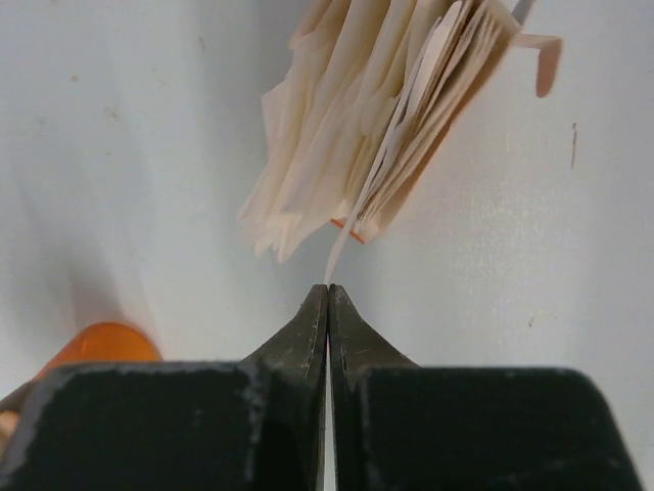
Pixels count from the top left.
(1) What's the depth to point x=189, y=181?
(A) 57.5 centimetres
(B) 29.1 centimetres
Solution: B
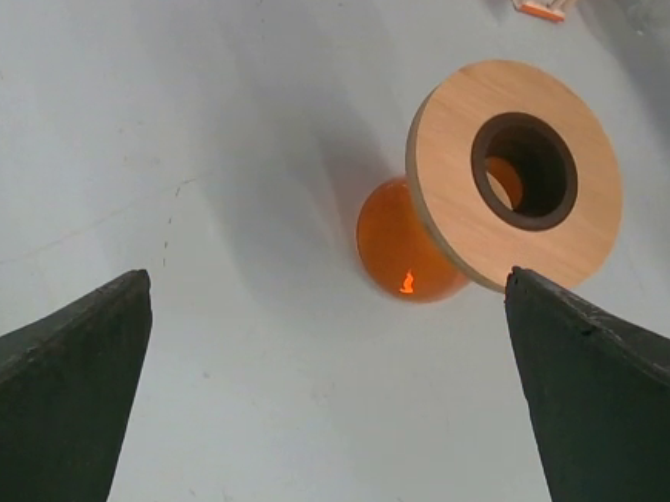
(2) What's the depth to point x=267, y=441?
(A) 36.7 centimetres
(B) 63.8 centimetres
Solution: A
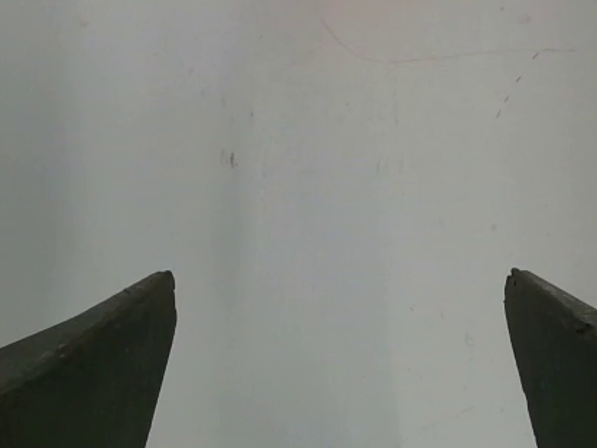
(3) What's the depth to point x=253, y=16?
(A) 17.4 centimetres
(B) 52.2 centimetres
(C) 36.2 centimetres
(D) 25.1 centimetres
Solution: C
